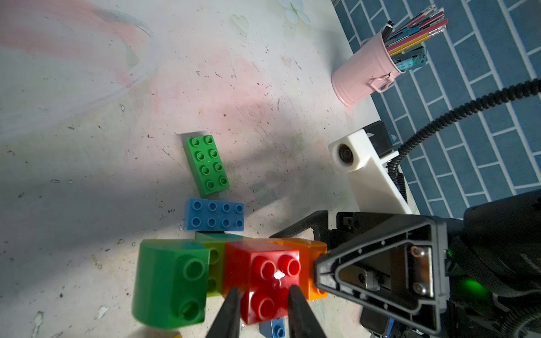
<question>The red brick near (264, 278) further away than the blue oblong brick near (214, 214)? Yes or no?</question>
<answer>No.</answer>
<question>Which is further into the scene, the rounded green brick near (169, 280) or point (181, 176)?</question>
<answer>point (181, 176)</answer>
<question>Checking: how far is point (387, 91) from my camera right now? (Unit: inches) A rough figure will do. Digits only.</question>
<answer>23</answer>
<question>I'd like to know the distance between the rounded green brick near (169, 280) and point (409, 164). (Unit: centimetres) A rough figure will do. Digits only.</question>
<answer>71</answer>
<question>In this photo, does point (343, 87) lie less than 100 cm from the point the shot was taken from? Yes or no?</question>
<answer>Yes.</answer>
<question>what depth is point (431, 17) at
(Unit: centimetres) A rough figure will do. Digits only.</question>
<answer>35</answer>
